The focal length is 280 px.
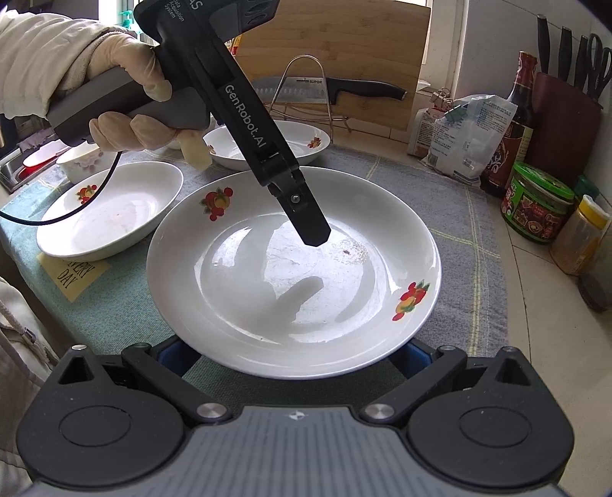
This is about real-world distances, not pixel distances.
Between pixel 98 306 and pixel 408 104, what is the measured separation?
0.473 metres

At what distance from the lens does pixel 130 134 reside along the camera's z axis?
14.4 centimetres

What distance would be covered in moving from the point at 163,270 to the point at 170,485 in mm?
121

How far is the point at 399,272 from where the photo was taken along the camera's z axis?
162mm

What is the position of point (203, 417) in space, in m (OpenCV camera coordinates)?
(-0.021, 0.034, 0.054)

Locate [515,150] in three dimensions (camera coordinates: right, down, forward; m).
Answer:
(0.320, -0.164, 0.302)

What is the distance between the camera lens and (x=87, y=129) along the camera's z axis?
142 millimetres

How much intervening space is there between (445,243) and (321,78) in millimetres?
335

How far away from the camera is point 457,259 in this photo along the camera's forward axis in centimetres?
24.5

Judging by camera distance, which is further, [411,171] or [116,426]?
[411,171]

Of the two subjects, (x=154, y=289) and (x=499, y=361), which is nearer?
(x=499, y=361)

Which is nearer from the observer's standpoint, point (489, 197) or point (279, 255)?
point (279, 255)

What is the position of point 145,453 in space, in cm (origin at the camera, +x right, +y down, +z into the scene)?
(-2.9, 3.6, 3.9)

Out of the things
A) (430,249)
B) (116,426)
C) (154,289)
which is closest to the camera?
(116,426)

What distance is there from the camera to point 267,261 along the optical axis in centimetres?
18.0

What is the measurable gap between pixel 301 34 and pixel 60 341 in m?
0.565

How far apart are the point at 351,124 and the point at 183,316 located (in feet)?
1.693

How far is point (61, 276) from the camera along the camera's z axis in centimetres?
20.3

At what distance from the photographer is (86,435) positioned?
38 mm

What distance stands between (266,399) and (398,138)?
1.695ft

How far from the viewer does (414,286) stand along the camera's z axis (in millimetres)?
144

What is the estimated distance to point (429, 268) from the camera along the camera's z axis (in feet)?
0.460

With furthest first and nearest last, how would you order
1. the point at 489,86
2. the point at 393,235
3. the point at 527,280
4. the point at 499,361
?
the point at 489,86 → the point at 527,280 → the point at 393,235 → the point at 499,361
